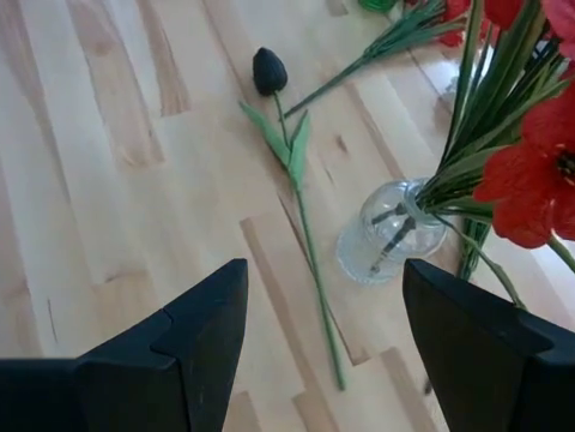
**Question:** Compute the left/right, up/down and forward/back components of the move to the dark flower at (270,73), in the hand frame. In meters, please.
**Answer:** Shift 0.040 m left, 0.049 m up and 0.321 m forward.

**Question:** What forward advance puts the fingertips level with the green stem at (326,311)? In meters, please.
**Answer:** Something like 0.191 m.

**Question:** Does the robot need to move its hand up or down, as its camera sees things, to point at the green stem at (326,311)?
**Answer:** Down, in the camera frame.

